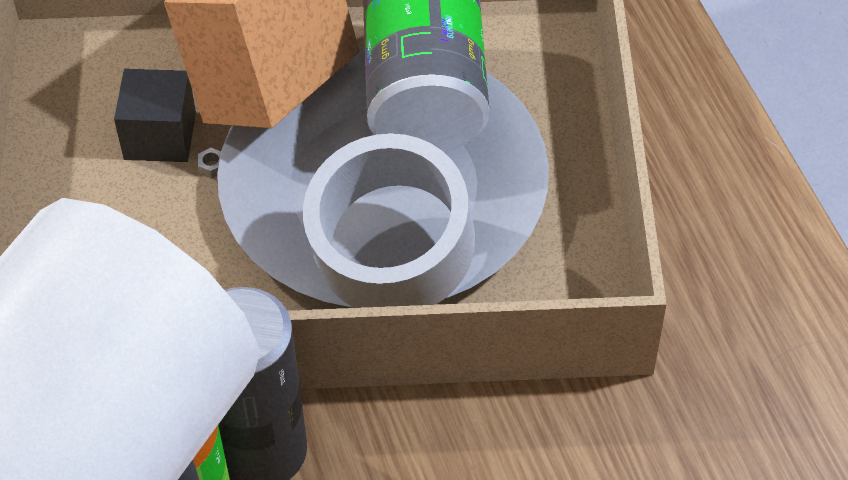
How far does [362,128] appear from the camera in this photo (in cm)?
114.5

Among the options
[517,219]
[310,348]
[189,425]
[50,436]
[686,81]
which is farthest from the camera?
[686,81]

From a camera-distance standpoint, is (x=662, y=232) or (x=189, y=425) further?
(x=662, y=232)

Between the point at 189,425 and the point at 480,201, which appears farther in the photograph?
the point at 480,201

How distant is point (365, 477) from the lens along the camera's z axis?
1.012 m

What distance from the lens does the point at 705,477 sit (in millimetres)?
1010

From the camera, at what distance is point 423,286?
1017 millimetres

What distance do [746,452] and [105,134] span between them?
450mm

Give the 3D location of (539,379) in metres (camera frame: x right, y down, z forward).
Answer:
(0.067, 0.081, 1.047)

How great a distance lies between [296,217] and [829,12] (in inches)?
46.06

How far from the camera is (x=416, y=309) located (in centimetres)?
98.5

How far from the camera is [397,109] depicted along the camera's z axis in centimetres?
107.2

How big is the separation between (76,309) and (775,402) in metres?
0.531

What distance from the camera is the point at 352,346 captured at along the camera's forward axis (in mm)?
1008

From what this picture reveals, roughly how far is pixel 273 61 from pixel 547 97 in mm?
192

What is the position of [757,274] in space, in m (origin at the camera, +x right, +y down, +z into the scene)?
(0.202, 0.021, 1.088)

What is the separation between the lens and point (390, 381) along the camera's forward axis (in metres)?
1.041
